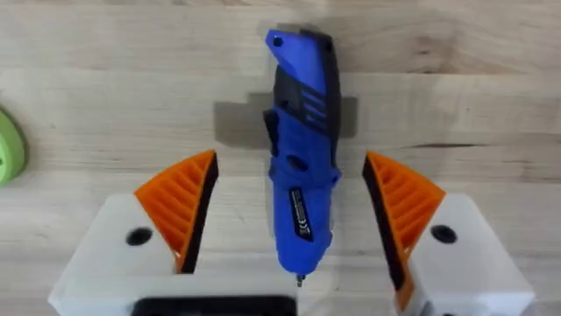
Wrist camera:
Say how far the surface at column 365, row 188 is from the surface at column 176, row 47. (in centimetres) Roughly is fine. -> 19 cm.
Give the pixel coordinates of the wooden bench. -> column 456, row 96
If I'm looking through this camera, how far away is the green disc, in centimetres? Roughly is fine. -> 26 cm.
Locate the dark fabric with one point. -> I can't spot any dark fabric.
